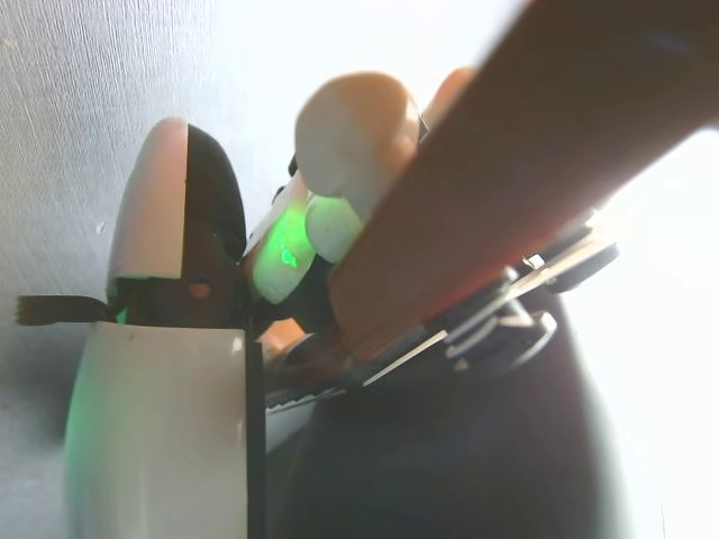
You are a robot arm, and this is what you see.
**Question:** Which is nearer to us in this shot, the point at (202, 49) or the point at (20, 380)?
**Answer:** Between the point at (202, 49) and the point at (20, 380), the lens is nearest to the point at (202, 49).

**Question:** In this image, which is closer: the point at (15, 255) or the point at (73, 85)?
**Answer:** Between the point at (73, 85) and the point at (15, 255), the nearer to the camera turns out to be the point at (73, 85).

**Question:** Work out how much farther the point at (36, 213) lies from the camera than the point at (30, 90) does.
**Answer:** The point at (36, 213) is more remote from the camera than the point at (30, 90) by 0.023 meters.

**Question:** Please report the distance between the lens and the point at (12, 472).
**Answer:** The distance between the lens and the point at (12, 472) is 0.200 meters.

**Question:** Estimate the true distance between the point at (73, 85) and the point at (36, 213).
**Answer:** distance from the point at (73, 85) to the point at (36, 213) is roughly 0.044 meters

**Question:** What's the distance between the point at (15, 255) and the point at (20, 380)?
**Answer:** Straight-line distance, the point at (15, 255) to the point at (20, 380): 0.076 meters.

